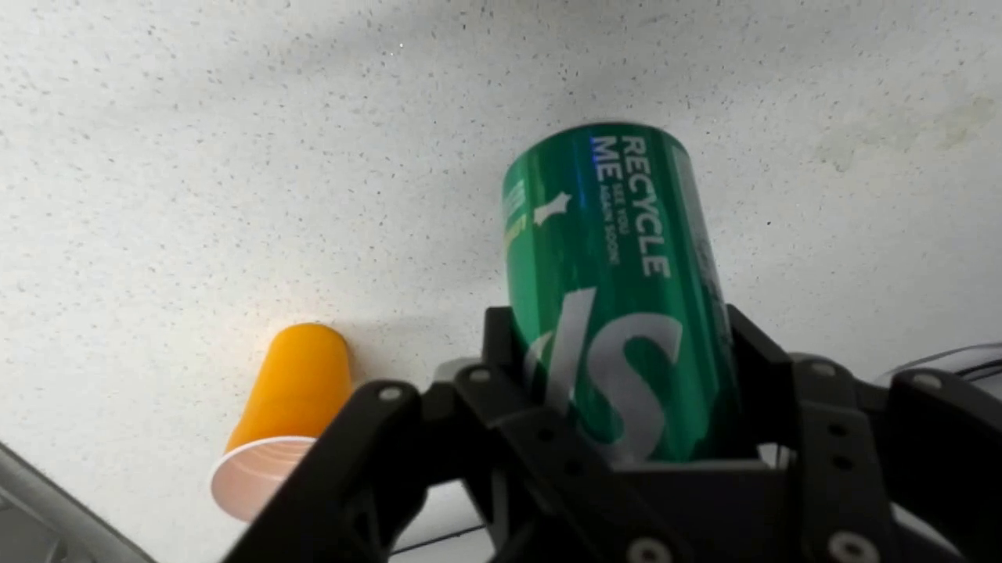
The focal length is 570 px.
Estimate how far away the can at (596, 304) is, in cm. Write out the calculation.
True size ≈ 5.2 cm
Opposite edges: (515, 323), (718, 278)
Size in the image = √((718 − 515)² + (323 − 278)²) = 208 px
Depth = focal length × true size ÷ size in the image = 570 × 5.2 ÷ 208 = 14.2 cm
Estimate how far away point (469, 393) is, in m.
0.116
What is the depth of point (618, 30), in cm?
33.8
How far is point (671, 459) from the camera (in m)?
0.116
